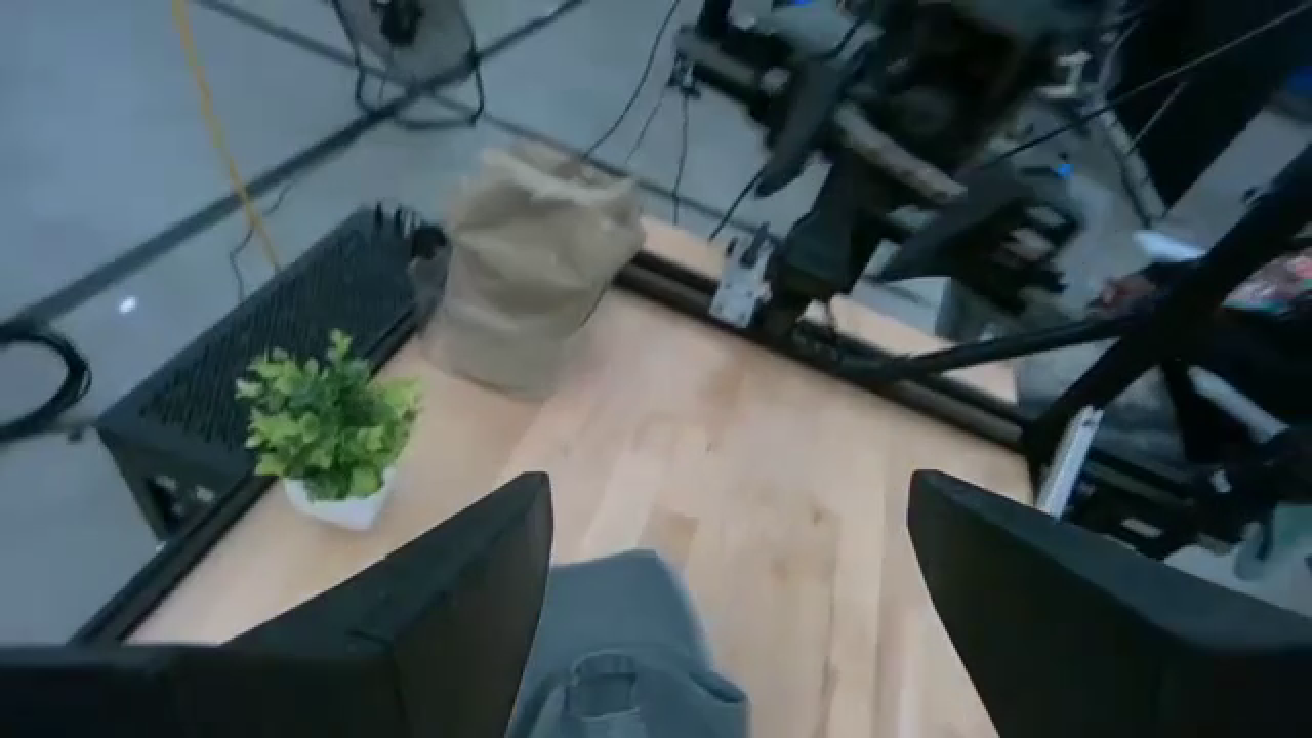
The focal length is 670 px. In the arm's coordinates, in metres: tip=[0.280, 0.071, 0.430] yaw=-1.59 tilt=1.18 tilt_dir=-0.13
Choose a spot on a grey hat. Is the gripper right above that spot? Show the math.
Grey hat: pixel (618, 667)
Going straight down, the gripper lands: below the image
Error right in the image ≈ 0.071 m
Error up in the image ≈ 0.145 m
Image right, in the arm's axes = (cos(yaw), sin(yaw)) = (cos(-1.59), sin(-1.59)) = (-0.019, -1.000)
Image up, in the arm's axes = (-sin(yaw), cos(yaw)) = (1.000, -0.019)
Move = error right × image right + error up × image up = 0.071 × (-0.019, -1.000) + 0.145 × (1.000, -0.019) = (0.144, -0.074) m
New position = tip + move = (0.280, 0.071) + (0.144, -0.074) = (0.424, -0.003) m
Length of the move = √(0.144² + (-0.074)²) = 0.162 m
Lined up (within 0.02 m)? 0.162 ≥ 0.02, so no
